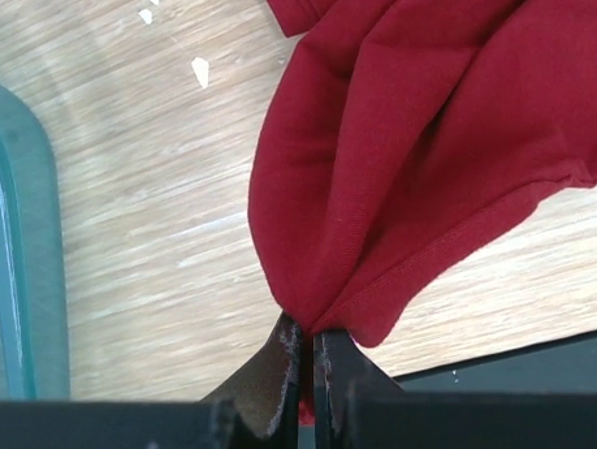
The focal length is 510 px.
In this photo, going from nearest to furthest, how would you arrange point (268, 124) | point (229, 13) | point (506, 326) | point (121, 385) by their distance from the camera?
point (268, 124)
point (229, 13)
point (506, 326)
point (121, 385)

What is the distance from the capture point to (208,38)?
0.290 m

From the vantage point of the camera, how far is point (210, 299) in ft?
1.126

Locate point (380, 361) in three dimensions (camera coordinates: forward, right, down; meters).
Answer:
(0.333, 0.055, 0.091)

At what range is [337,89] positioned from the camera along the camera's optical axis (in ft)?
0.797

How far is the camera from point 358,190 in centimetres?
18.5

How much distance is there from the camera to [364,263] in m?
0.164

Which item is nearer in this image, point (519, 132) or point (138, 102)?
point (519, 132)

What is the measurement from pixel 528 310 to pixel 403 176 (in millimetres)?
153

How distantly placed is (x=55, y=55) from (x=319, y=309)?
0.840 feet

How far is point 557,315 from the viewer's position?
0.986 feet

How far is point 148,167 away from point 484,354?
0.794ft

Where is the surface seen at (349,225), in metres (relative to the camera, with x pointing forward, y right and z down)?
(0.171, 0.017, 0.001)

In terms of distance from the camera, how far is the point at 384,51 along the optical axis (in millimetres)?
236

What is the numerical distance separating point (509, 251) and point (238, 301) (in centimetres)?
17.3

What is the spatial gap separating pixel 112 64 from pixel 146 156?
5.5 centimetres

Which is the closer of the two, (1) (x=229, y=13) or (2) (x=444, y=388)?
(1) (x=229, y=13)

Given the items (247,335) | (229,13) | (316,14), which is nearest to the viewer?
(316,14)

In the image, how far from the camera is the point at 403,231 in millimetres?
186

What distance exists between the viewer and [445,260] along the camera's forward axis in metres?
0.187

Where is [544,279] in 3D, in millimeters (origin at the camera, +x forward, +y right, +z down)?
(295, 147, 33)

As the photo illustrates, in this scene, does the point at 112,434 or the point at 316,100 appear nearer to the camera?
the point at 112,434

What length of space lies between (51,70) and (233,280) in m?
0.166
